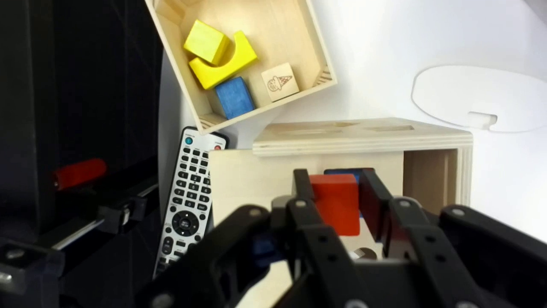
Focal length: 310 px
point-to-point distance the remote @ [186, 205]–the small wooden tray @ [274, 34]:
20.1 cm
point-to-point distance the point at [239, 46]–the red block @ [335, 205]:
20.0 cm
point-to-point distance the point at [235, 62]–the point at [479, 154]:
27.3 cm
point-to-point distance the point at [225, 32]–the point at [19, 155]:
20.7 cm
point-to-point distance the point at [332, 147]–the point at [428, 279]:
12.4 cm
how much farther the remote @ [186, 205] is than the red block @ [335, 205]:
17.5 cm
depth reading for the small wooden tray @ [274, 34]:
32.0 cm
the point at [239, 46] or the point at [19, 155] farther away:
The point at [239, 46]
